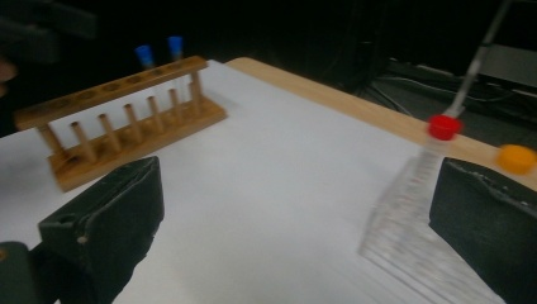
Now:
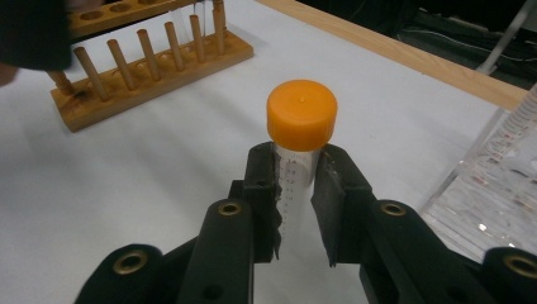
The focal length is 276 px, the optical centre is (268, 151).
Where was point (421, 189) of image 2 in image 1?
[364, 227]
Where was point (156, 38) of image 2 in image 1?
[141, 108]
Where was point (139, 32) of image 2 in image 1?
[126, 106]
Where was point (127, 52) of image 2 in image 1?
[115, 121]
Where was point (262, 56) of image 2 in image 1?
[235, 116]
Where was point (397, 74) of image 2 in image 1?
[349, 127]
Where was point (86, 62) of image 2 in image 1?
[79, 133]
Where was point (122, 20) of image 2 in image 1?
[112, 96]
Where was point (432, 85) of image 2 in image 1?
[378, 135]
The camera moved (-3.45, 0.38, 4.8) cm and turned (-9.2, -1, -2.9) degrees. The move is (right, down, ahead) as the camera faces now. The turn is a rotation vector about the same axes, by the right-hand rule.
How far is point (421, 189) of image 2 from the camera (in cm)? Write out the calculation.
Match in image 1: (364, 227)
Lens distortion: small
With the camera's turn undone = (364, 227) rotated by (9.2, 1, 2.9) degrees = (364, 186)
Parallax in x = 364 − 421 = -57 px
Pixels from centre = 364 − 268 = 96 px
Depth = (focal length × move right − pixels from centre × move ahead) ÷ parallax = (276 × (-3.45) − 96 × 4.8) ÷ (-57) = (-952.2 − 460.8) ÷ (-57) = -1413 ÷ (-57) = 24.8 cm
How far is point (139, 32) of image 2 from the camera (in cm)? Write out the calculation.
Match in image 1: (126, 106)
Lens distortion: small
With the camera's turn undone = (126, 106) rotated by (9.2, 1, 2.9) degrees = (130, 52)
Parallax in y = 52 − 32 = 20 px
Pixels from centre = 52 − 151 = -99 px
Depth = (focal length × move down − pixels from centre × move ahead) ÷ parallax = (276 × 0.38 − (-99) × 4.8) ÷ 20 = (104.88 − (-475.2)) ÷ 20 = 580.08 ÷ 20 = 29.0 cm
